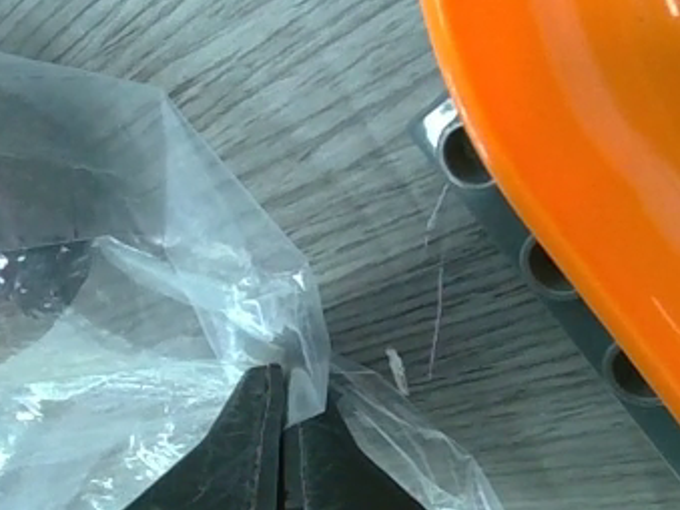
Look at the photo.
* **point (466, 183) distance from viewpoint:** 4 inches.
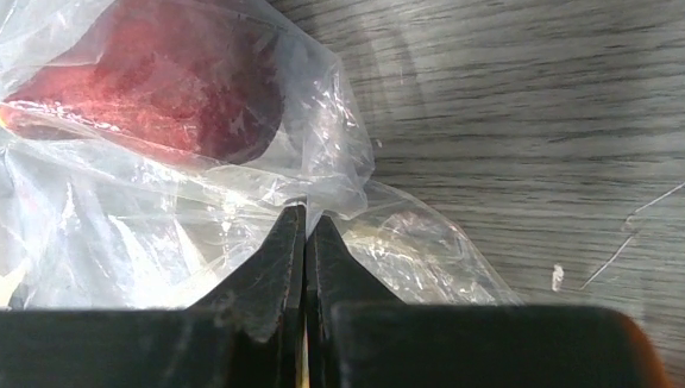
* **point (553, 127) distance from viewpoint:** 4 inches.
